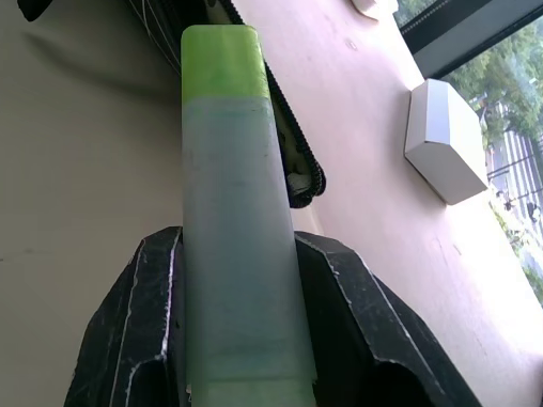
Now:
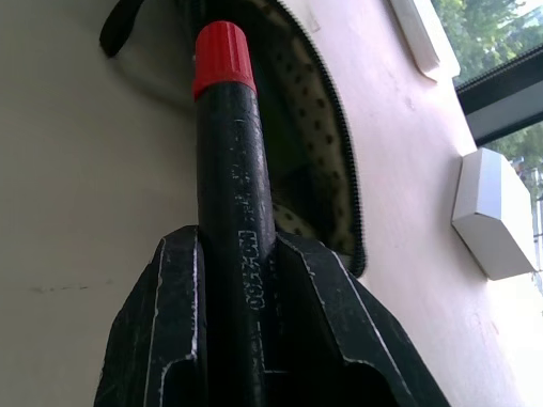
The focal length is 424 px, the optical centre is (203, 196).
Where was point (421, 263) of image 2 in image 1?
[375, 196]
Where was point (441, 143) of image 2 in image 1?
[388, 79]
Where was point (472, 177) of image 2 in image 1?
[421, 108]
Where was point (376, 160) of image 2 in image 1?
[319, 102]
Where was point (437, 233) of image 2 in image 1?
[390, 166]
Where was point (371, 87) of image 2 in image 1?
[307, 31]
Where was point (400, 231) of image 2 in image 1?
[350, 168]
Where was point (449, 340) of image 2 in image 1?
[411, 266]
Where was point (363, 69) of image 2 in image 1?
[297, 14]
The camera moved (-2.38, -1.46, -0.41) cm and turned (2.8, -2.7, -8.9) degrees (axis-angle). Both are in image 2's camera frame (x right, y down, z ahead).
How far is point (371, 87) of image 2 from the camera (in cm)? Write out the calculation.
In image 1: (307, 31)
Lens distortion: small
Without the rotation = (307, 31) rotated by (-2.8, 2.7, 8.9) degrees = (349, 72)
Parallax in x = 349 - 371 = -22 px
Pixels from centre = 349 - 203 = 146 px
Depth = (focal length * move right - pixels from centre * move ahead) / parallax = (424 * (-2.38) - 146 * (-0.41)) / (-22) = (-1009.12 - (-59.86)) / (-22) = -949.26 / (-22) = 43.1 cm
